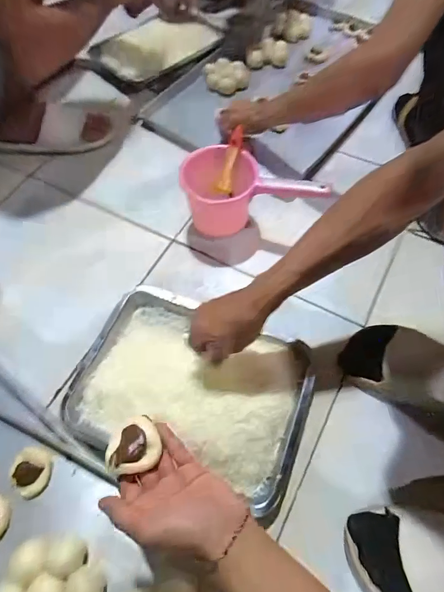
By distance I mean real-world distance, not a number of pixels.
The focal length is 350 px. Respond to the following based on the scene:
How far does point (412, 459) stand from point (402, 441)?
0.086ft

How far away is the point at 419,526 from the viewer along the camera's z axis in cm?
43.3

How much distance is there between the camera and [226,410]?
490 millimetres

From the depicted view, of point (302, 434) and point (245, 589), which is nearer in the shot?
point (245, 589)

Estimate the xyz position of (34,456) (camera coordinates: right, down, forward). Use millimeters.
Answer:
(-248, 213, 462)

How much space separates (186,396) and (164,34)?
96.0 cm

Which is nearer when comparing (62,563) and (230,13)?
(62,563)

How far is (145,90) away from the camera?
93.6cm

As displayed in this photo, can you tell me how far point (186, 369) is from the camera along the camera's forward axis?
53.4cm

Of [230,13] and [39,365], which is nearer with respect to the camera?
[39,365]

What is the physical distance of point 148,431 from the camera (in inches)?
14.33

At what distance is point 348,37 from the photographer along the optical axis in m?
0.98

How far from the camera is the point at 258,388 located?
1.682ft

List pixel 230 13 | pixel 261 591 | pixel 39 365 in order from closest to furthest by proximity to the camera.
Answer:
pixel 261 591, pixel 39 365, pixel 230 13

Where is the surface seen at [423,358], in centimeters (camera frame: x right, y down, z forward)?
(29.7, 9.2, 51.4)

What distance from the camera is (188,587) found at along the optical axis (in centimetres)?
40.0

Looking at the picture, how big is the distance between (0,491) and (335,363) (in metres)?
0.50

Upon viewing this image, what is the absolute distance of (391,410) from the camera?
0.53m

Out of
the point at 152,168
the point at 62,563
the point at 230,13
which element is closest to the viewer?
the point at 62,563

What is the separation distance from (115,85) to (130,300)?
65.9 cm

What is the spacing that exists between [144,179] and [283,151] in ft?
1.07

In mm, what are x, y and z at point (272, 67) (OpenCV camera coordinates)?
(140, -633, 965)

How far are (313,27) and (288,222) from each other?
72.0 cm
